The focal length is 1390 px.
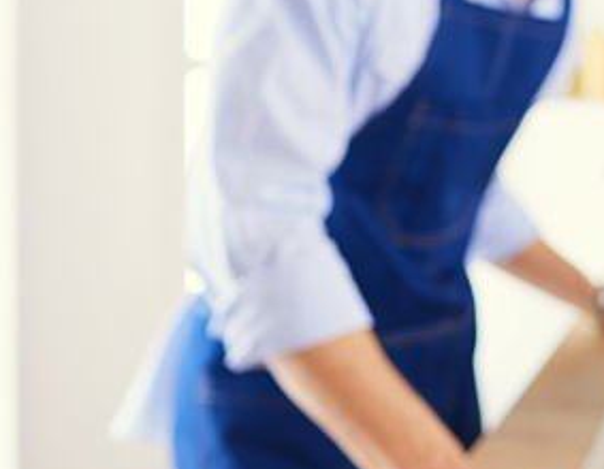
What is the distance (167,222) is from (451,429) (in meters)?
0.66

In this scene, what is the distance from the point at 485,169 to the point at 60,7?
23.7 inches

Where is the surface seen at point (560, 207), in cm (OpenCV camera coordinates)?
(80, -8, 424)

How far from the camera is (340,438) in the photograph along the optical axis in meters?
1.25

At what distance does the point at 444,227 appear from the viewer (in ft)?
5.26

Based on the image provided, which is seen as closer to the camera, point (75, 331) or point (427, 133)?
point (427, 133)

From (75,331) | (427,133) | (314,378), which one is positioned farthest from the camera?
(75,331)

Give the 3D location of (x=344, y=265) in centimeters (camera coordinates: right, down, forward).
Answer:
(4, 3, 143)

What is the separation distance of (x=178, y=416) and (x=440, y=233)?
36cm

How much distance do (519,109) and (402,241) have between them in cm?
23

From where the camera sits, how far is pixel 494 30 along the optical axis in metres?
1.56

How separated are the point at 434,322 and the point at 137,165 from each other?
25.0 inches

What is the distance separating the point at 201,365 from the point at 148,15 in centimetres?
73

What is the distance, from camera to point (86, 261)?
1.96 m

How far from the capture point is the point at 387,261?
5.05 feet

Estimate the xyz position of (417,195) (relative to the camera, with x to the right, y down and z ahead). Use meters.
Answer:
(0.13, -0.04, 1.56)

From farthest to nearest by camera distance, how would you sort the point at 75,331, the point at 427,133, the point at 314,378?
1. the point at 75,331
2. the point at 427,133
3. the point at 314,378

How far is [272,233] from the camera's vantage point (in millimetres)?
1275

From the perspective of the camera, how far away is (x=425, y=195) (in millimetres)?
1564

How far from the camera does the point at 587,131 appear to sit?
161 inches

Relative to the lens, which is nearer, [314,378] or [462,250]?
[314,378]

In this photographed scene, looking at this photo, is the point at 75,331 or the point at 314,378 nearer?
the point at 314,378

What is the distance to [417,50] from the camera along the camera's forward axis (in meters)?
1.46
